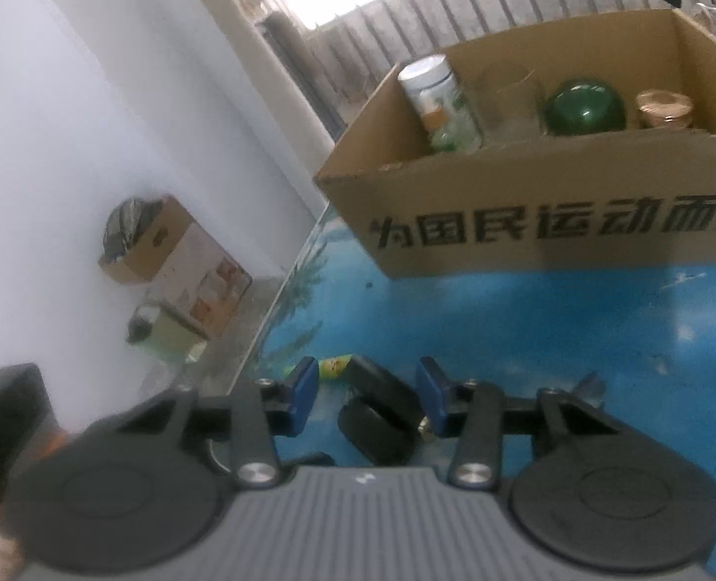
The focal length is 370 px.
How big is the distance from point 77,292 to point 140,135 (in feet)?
2.601

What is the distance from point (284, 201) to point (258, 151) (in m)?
0.208

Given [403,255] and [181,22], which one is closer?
[403,255]

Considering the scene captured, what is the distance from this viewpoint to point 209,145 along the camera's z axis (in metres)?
1.046

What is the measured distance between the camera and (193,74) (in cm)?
93.4

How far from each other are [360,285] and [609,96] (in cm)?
29.7

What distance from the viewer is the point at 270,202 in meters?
1.243

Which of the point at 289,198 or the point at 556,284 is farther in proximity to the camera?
the point at 289,198

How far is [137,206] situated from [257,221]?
0.483m

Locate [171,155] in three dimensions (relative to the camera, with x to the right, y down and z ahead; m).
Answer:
(-0.582, -0.418, 0.981)

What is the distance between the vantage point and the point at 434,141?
0.346 m

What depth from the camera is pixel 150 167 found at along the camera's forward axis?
3.549 feet

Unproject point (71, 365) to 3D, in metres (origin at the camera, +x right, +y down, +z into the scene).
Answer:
(-1.291, 0.340, 1.253)

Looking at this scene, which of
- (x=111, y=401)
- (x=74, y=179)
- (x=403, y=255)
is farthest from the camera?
(x=111, y=401)

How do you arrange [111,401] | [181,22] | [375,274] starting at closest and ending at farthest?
[375,274] → [181,22] → [111,401]

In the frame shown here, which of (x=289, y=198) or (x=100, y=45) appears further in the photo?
(x=289, y=198)

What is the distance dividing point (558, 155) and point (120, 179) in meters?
1.523

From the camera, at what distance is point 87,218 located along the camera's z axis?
1.227 m

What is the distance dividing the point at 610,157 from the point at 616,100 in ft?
0.568

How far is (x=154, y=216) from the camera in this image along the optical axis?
3.808 ft

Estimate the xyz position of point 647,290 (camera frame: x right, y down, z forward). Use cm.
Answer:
(18.9, 0.1, 18.5)

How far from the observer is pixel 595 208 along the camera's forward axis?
0.177 meters

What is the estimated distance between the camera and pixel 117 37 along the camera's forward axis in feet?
2.369
